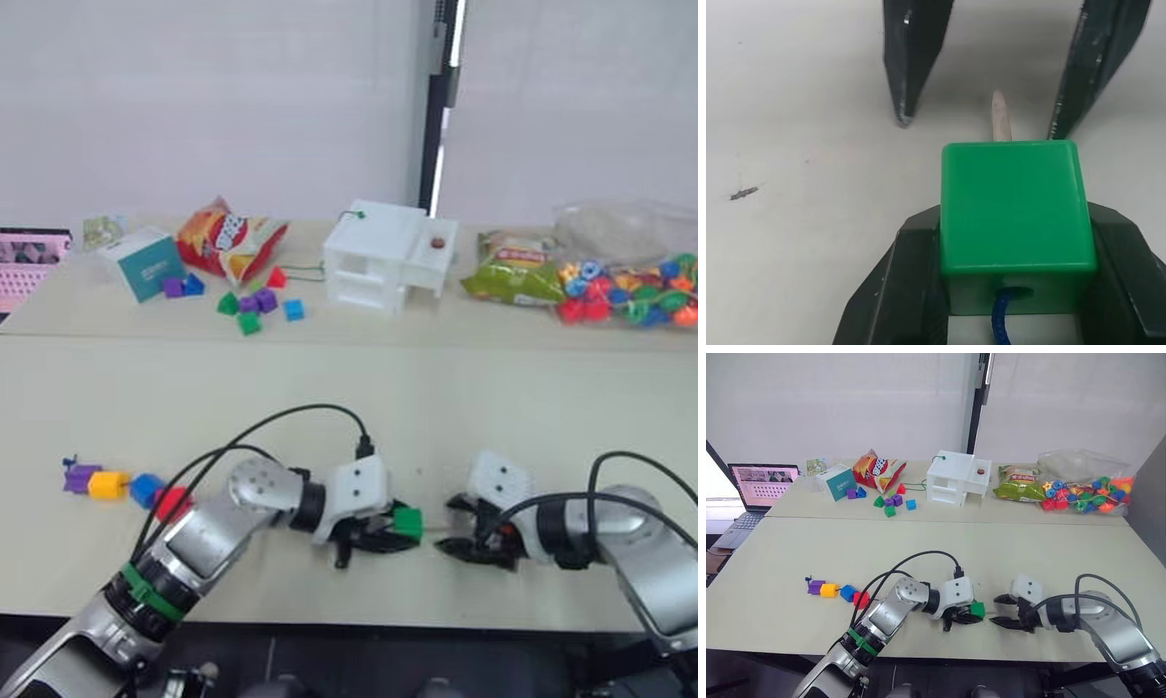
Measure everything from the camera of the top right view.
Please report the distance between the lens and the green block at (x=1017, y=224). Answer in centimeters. It's about 7.4 centimetres away.
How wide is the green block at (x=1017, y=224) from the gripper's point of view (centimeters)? It's about 2.9 centimetres across.
